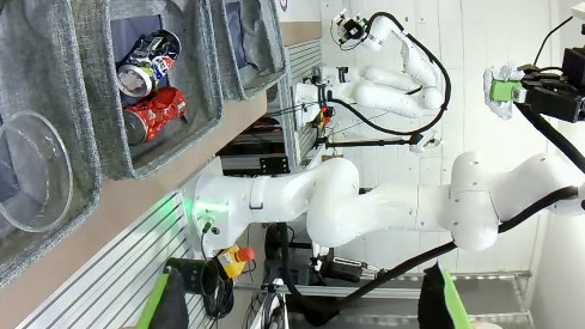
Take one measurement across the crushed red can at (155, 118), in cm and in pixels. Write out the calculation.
Actual size ≈ 4.4 cm
Edge pixels: (145, 101), (161, 129)
Size in pixels = √((161 − 145)² + (129 − 101)²) = 32 px
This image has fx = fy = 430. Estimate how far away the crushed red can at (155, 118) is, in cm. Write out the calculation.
Depth = focal length × actual size ÷ size in pixels = 430 × 4.4 ÷ 32 = 59.1 cm
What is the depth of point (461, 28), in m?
3.445
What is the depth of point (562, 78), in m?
0.436
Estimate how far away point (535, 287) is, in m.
3.618
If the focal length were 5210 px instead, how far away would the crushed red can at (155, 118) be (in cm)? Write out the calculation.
Depth = focal length × actual size ÷ size in pixels = 5210 × 4.4 ÷ 32 = 716.4 cm
